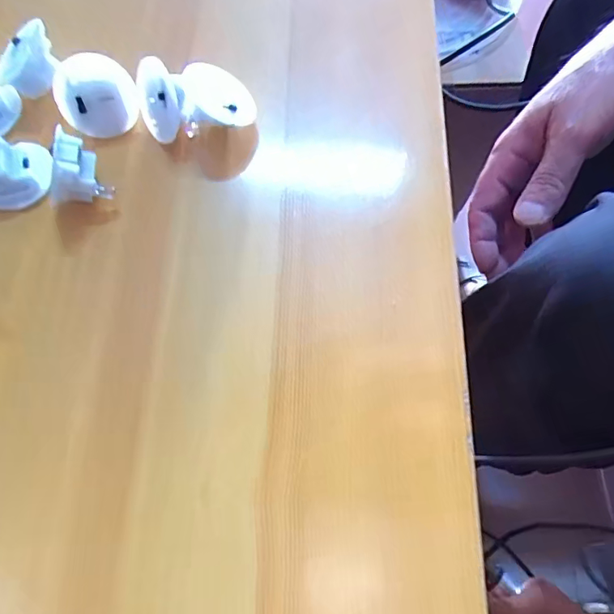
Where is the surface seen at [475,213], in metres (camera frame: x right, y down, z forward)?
(0.117, -0.065, 0.331)

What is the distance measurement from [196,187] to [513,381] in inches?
7.16

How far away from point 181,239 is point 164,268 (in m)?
0.01

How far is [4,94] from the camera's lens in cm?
21.5

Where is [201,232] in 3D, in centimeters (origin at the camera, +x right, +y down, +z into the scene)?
(-4.7, -3.3, 21.0)

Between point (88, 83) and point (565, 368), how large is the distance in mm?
254

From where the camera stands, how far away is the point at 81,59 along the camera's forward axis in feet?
0.64

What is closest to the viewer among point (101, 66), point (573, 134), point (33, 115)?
point (101, 66)

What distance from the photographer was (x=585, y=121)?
27.5 cm

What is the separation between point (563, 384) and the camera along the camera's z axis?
236mm

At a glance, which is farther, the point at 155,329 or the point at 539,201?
the point at 539,201

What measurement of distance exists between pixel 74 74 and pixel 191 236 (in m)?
0.08

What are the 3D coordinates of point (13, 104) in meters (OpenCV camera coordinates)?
(-0.134, -0.092, 0.217)

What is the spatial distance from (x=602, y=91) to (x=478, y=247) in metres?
0.12

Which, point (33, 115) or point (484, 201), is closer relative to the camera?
point (33, 115)

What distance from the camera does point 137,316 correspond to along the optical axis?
205mm

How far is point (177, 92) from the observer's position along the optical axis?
7.79 inches

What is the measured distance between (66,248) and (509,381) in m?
0.22

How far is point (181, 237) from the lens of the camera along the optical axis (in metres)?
0.21

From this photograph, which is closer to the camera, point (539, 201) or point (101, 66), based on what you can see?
point (101, 66)

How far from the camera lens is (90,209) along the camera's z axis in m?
0.20

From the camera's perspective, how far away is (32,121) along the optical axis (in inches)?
8.69

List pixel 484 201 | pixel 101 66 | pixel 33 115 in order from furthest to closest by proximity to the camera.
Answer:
pixel 484 201
pixel 33 115
pixel 101 66
